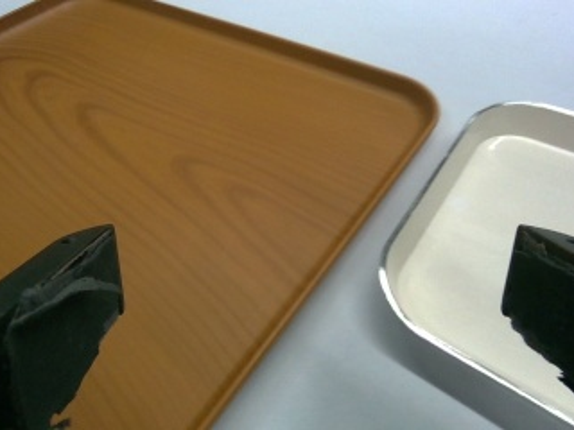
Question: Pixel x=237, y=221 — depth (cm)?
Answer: 19.6

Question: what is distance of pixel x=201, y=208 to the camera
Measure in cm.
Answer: 20.3

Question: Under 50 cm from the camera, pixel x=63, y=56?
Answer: yes

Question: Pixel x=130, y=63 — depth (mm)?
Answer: 293

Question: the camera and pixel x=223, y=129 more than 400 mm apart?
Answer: no

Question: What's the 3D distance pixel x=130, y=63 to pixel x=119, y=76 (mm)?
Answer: 17

